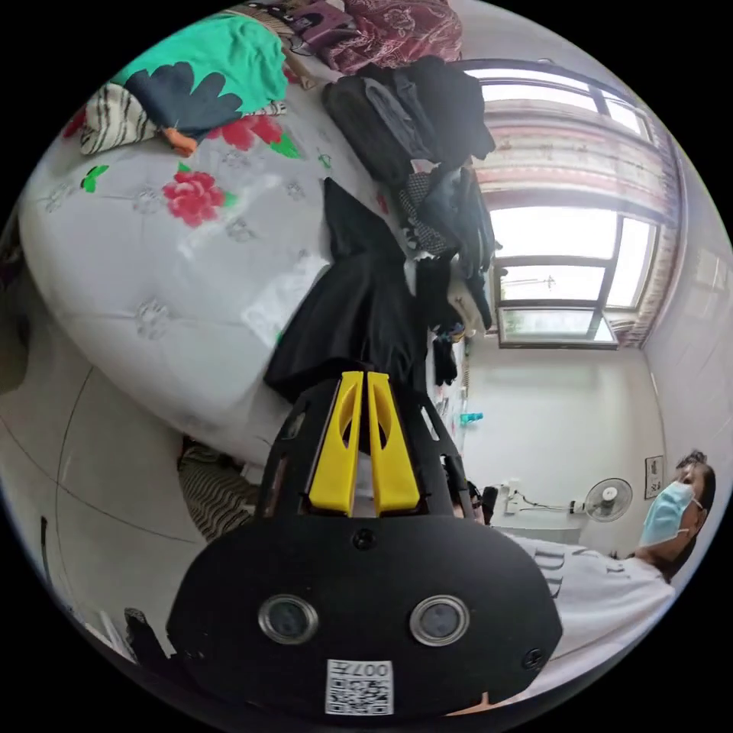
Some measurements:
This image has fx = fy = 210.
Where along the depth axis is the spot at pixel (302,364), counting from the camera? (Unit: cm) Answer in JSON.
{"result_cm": 28.1}
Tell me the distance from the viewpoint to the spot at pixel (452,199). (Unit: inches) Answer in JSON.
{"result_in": 18.7}
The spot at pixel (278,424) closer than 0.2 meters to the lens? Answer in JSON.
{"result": false}
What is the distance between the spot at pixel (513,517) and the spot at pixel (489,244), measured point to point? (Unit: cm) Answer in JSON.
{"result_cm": 212.8}
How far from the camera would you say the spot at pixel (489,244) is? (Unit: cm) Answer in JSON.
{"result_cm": 59.4}
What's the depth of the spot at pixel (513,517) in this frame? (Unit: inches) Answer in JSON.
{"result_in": 55.8}
